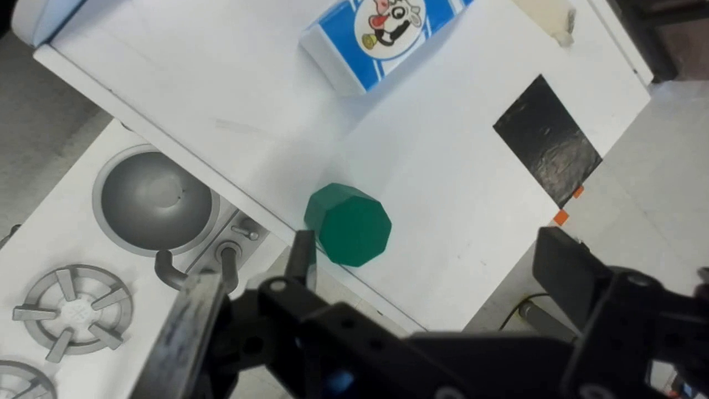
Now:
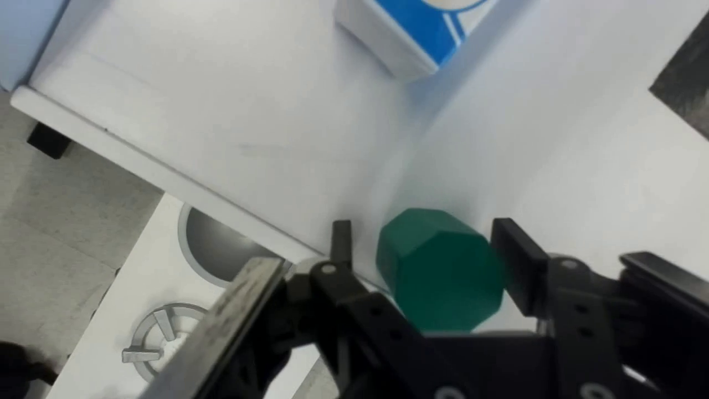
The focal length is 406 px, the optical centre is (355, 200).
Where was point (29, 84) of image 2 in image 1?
[50, 44]
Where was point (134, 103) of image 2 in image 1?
[138, 74]
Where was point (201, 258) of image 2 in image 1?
[114, 223]
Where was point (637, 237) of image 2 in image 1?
[477, 222]
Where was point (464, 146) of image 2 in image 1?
[375, 145]
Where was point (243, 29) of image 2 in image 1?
[231, 36]
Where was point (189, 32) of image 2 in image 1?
[190, 30]
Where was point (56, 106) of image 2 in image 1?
[73, 65]
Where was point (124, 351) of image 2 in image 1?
[16, 309]
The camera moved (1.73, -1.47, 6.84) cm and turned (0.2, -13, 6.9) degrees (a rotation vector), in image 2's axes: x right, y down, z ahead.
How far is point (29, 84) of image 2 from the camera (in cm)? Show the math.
Match in image 1: (50, 44)
Lens distortion: small
With the camera's turn undone = (50, 44) rotated by (-0.2, 13, -6.9) degrees = (162, 93)
Shift in x = 162 - 29 = 133 px
Pixels from centre = 162 - 355 = -193 px
Depth = (focal length · move right - pixels from centre · move ahead) / shift = (406 · 1.73 - (-193) · 6.84) / 133 = (702.38 - (-1320.12)) / 133 = 2022.5 / 133 = 15.2 cm
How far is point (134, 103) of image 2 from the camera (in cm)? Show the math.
Match in image 1: (138, 74)
Lens distortion: small
With the camera's turn undone = (138, 74) rotated by (-0.2, 13, -6.9) degrees = (233, 106)
Shift in x = 233 - 134 = 99 px
Pixels from centre = 233 - 355 = -122 px
Depth = (focal length · move right - pixels from centre · move ahead) / shift = (406 · 1.73 - (-122) · 6.84) / 99 = (702.38 - (-834.48)) / 99 = 1536.86 / 99 = 15.5 cm
